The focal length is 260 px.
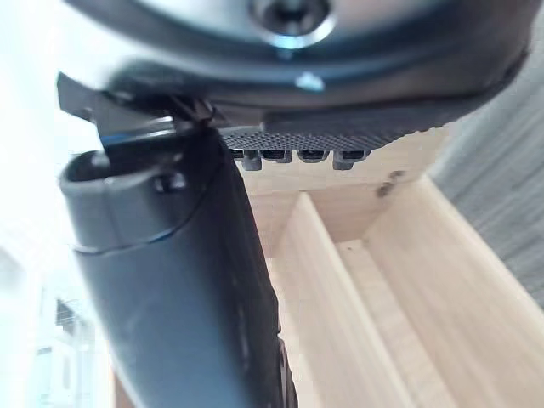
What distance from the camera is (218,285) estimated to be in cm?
6.4

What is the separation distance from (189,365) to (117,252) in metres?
0.034

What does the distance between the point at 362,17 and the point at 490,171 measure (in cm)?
82.6

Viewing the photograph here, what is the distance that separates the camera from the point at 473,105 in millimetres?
64

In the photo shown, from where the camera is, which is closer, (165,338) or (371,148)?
(165,338)

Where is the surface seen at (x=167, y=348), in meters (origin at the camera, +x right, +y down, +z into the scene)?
(-0.027, 0.035, 0.064)

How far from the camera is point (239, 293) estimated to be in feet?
0.229

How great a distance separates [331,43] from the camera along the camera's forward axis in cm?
4.9

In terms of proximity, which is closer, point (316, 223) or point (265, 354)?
point (265, 354)

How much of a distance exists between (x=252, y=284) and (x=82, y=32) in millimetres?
67

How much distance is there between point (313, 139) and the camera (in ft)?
0.286

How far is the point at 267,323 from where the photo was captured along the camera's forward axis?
8.2 cm

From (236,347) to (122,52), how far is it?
0.072 meters

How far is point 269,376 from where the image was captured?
0.081 m

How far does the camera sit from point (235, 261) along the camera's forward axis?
6.9cm

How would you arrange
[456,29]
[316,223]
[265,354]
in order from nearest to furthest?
[456,29]
[265,354]
[316,223]

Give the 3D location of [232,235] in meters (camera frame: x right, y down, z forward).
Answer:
(-0.011, 0.007, 0.067)

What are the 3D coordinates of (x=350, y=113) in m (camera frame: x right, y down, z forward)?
(0.018, -0.023, 0.061)

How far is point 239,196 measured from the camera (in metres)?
0.071

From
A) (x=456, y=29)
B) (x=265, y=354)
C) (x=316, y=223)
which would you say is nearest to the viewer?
(x=456, y=29)

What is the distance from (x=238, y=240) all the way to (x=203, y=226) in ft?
0.044
